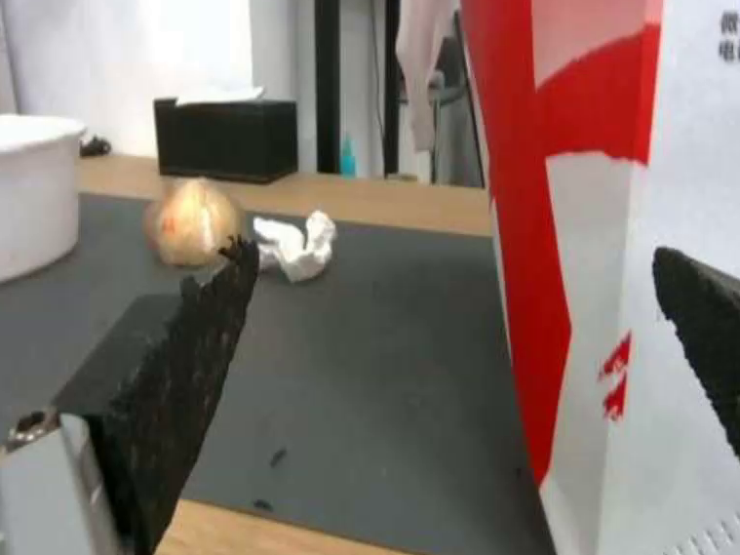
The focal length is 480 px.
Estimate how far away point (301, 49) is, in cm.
108.0
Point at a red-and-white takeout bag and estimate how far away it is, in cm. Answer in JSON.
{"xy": [711, 150], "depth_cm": 14.6}
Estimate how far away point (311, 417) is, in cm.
28.6
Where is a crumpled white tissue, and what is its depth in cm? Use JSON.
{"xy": [296, 244], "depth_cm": 43.6}
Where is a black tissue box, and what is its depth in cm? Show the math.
Pixel: (227, 138)
Endpoints: (156, 139), (296, 141)
Span in pixels = sqrt((296 - 156)^2 + (141 - 139)^2) = 140 px
Real span: about 24.3 cm
Distance = focal length * real span / span in pixels = 480 * 24.3 / 140 = 83.3 cm
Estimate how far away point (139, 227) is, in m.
0.549
